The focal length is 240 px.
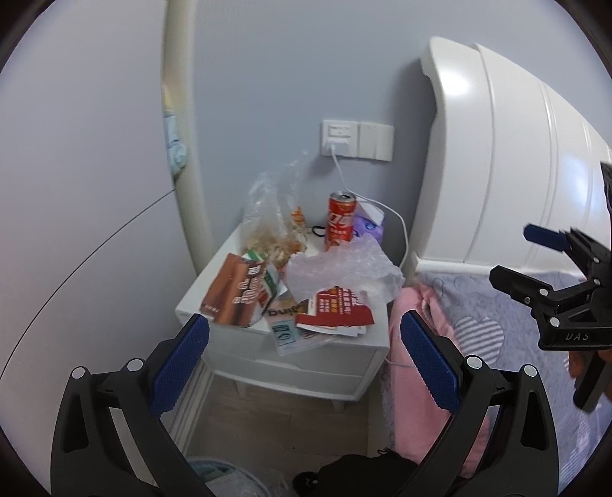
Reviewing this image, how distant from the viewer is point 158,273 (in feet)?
1.673

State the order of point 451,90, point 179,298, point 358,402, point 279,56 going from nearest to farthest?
point 451,90, point 279,56, point 179,298, point 358,402

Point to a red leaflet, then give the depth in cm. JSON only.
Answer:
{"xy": [335, 308], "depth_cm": 39.3}

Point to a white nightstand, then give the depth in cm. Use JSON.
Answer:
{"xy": [206, 286], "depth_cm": 44.1}

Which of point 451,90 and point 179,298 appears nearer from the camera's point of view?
point 451,90

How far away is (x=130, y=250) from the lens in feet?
1.334

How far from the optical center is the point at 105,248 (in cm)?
33.2

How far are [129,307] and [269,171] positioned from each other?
47.1cm

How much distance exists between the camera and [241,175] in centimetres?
58.8

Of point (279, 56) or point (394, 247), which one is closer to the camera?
point (279, 56)

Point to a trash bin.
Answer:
(226, 478)

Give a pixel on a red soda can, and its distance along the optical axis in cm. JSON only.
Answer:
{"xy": [340, 222], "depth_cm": 45.4}

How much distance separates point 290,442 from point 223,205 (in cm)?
78.0

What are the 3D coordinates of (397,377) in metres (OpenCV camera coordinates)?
(0.162, 0.225, 0.346)

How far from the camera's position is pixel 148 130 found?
400 millimetres

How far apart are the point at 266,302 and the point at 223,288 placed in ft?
0.310

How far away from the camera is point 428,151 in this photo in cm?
44.7

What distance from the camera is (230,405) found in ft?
2.214

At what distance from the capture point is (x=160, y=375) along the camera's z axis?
0.060m

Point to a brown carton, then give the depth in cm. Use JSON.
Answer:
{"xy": [235, 291], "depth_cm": 41.0}

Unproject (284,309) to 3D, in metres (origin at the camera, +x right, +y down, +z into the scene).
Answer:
(-0.034, 0.103, 0.393)

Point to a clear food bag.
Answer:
[272,218]

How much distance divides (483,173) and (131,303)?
0.782m
